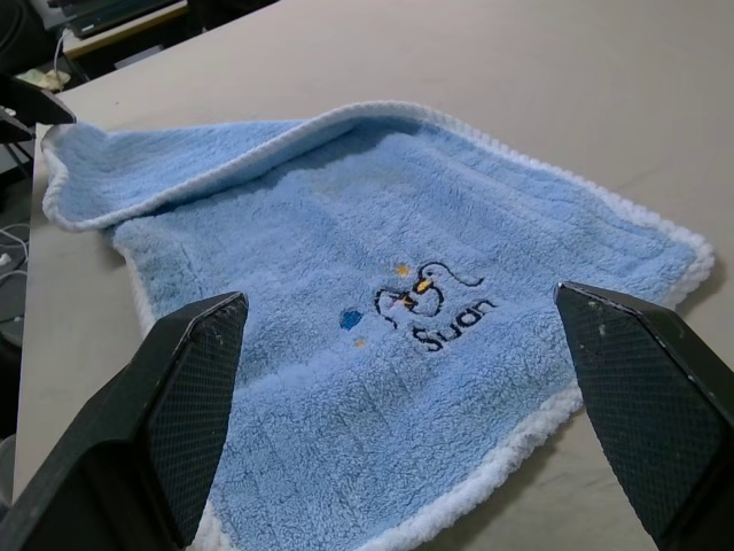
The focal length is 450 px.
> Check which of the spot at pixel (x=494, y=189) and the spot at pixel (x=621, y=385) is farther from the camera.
the spot at pixel (x=494, y=189)
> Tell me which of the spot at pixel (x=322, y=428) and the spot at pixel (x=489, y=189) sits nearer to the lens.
the spot at pixel (x=322, y=428)
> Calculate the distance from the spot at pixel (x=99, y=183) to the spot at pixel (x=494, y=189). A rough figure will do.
278 mm
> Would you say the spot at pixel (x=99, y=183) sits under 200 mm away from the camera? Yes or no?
no
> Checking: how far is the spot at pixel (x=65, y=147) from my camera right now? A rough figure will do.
341 mm
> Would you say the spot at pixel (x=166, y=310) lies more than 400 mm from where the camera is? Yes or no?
no
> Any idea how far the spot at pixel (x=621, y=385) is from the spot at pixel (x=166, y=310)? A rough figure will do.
192 mm
